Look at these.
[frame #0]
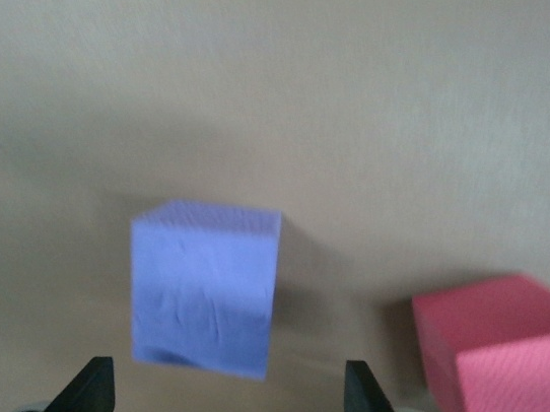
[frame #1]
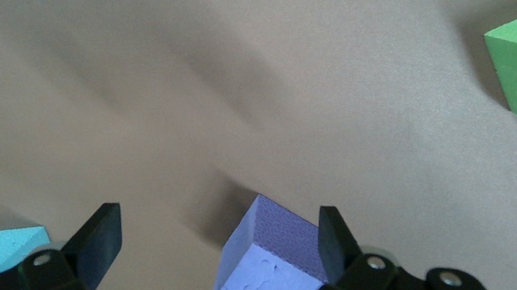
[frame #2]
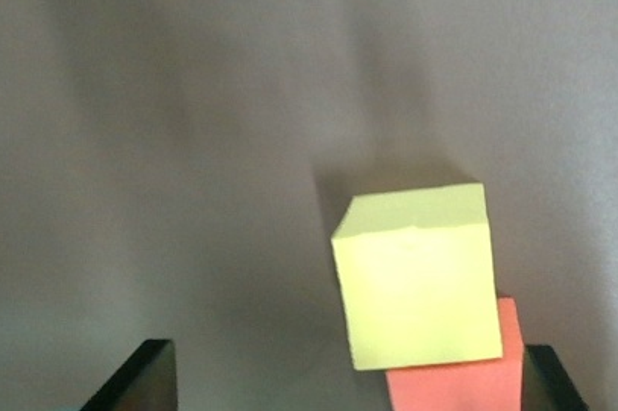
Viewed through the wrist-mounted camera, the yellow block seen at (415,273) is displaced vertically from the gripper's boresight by 0.009 m up.
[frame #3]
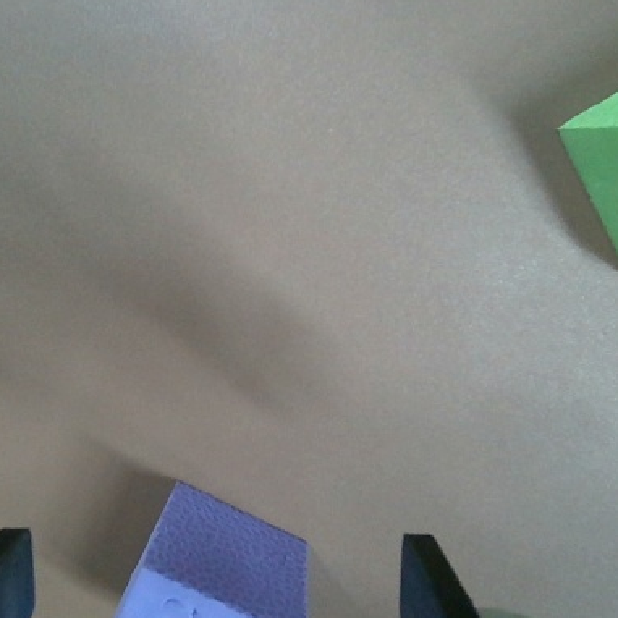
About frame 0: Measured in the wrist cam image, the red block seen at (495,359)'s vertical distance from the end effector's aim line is 0.012 m up.
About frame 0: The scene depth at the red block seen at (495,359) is 0.156 m.
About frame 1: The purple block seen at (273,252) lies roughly 0.069 m from the fingertips.
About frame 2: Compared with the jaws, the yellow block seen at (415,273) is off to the right.
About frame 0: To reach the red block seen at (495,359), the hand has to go right.
